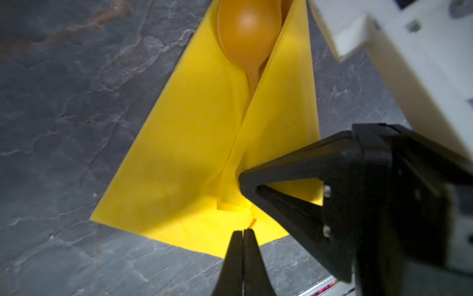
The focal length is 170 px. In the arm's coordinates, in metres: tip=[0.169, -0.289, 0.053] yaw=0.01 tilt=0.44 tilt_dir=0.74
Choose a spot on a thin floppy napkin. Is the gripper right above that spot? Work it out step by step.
Thin floppy napkin: pixel (173, 198)
Spot straight below the gripper: (221, 206)
Error right in the image ≈ -0.035 m
Error up in the image ≈ 0.012 m
Image right, in the arm's axes = (cos(yaw), sin(yaw)) = (cos(0.01), sin(0.01)) = (1.000, 0.010)
Image up, in the arm's axes = (-sin(yaw), cos(yaw)) = (-0.010, 1.000)
Move = error right · image right + error up · image up = -0.035 · (1.000, 0.010) + 0.012 · (-0.010, 1.000) = (-0.035, 0.012) m
Goal = tip + move = (0.169, -0.289) + (-0.035, 0.012) = (0.134, -0.277) m
Length of the move = √((-0.035)² + 0.012²) = 0.037 m
Lined up (within 0.02 m)? 0.037 ≥ 0.02, so no
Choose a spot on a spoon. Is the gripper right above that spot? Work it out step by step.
Spoon: pixel (248, 20)
Spot straight below the gripper: (221, 206)
Error right in the image ≈ 0.015 m
Error up in the image ≈ 0.120 m
Image right, in the arm's axes = (cos(yaw), sin(yaw)) = (cos(0.01), sin(0.01)) = (1.000, 0.010)
Image up, in the arm's axes = (-sin(yaw), cos(yaw)) = (-0.010, 1.000)
Move = error right · image right + error up · image up = 0.015 · (1.000, 0.010) + 0.120 · (-0.010, 1.000) = (0.014, 0.120) m
Goal = tip + move = (0.169, -0.289) + (0.014, 0.120) = (0.183, -0.169) m
Length of the move = √(0.014² + 0.120²) = 0.121 m
Lined up (within 0.02 m)? 0.121 ≥ 0.02, so no
